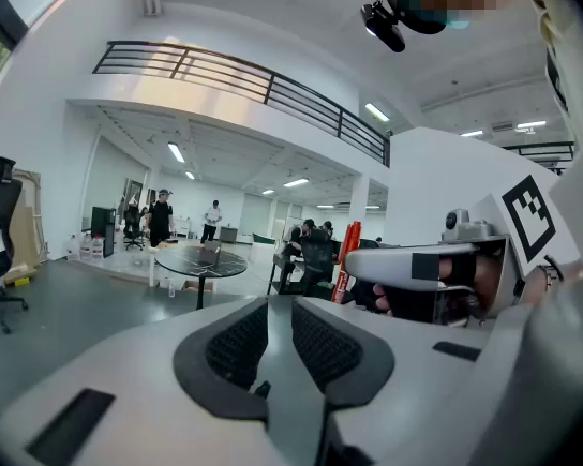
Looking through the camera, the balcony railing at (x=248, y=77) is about 83.2 in away.
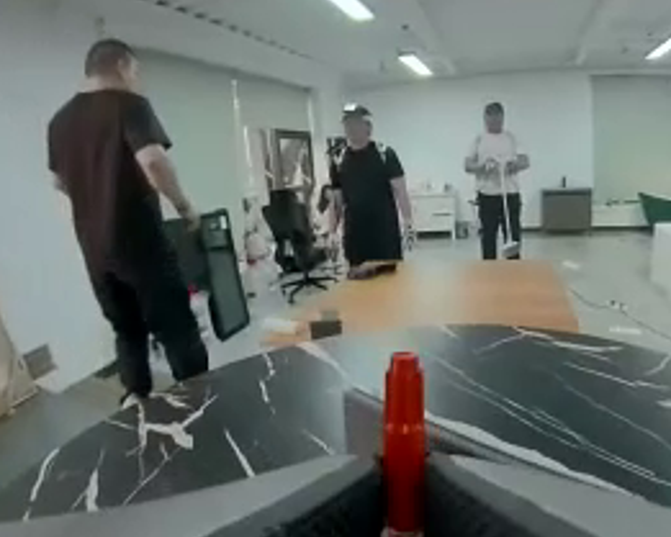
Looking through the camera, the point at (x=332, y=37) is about 174.7 in away.
